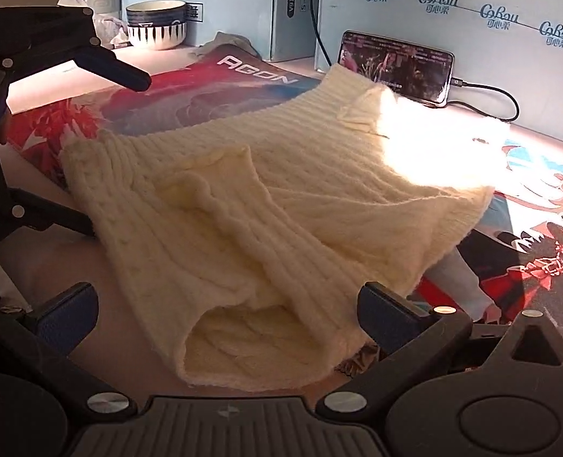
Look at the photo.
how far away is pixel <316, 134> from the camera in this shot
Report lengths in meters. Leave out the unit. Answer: 0.31
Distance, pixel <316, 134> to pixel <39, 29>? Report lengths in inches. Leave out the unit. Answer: 9
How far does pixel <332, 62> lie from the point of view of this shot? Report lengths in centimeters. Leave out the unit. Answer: 55
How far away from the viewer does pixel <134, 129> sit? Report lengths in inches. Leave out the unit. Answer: 13
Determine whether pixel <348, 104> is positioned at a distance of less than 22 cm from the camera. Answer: Nope.
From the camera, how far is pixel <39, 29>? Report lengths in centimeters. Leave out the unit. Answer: 20
